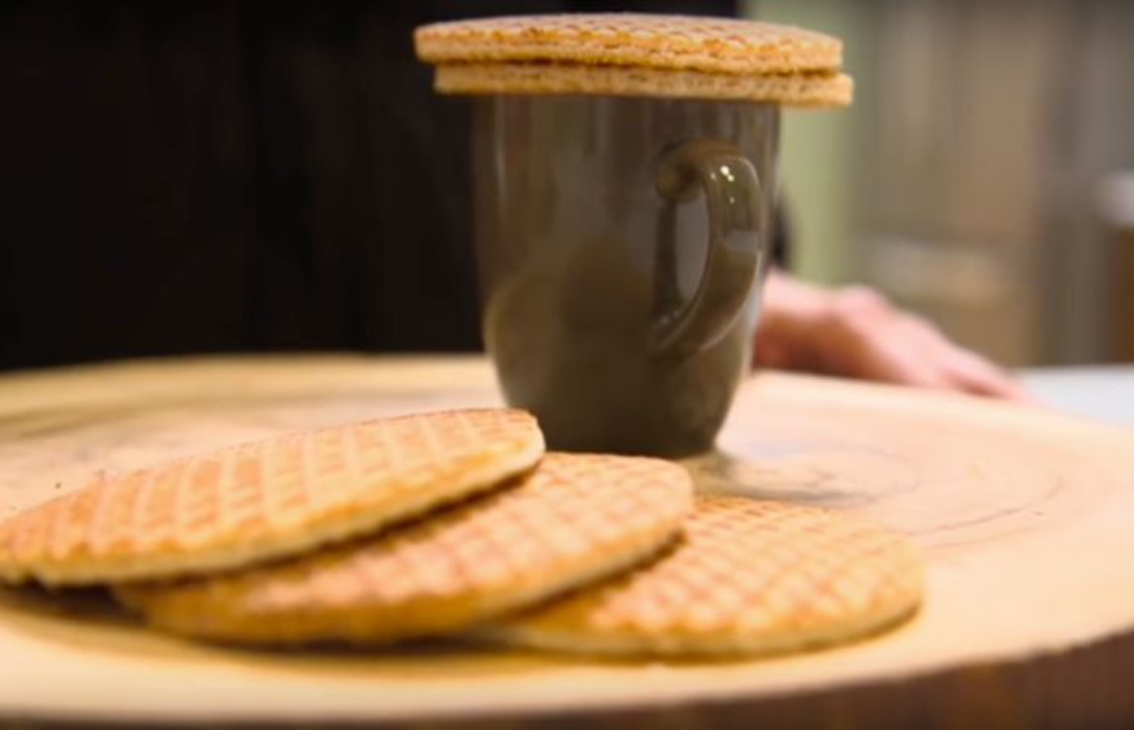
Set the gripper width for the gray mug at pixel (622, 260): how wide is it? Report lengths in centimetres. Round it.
7
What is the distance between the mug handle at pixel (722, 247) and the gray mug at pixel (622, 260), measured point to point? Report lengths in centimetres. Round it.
3
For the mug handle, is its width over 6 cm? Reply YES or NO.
NO.
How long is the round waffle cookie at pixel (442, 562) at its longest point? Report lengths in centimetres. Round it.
10
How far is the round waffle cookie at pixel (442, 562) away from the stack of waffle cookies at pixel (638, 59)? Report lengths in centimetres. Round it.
15
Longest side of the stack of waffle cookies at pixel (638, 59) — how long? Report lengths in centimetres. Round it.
10
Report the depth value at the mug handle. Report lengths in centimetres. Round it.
52
